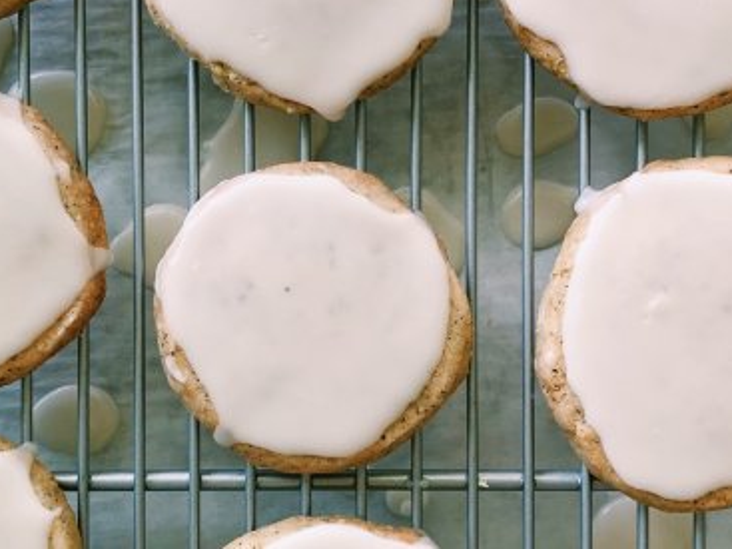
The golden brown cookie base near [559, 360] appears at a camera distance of 48 cm.
